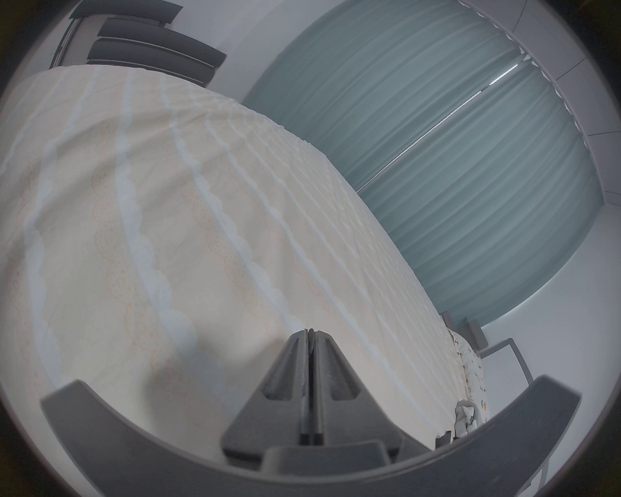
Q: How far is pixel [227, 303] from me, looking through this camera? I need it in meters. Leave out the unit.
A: 0.109
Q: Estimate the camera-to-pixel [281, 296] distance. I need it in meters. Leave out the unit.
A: 0.148
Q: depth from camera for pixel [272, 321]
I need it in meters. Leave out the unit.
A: 0.127
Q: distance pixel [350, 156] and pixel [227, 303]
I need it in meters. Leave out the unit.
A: 1.407
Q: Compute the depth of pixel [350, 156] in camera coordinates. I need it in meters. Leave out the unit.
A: 1.219
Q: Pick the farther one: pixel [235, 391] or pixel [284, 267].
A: pixel [284, 267]
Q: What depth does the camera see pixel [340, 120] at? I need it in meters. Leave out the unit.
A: 1.152
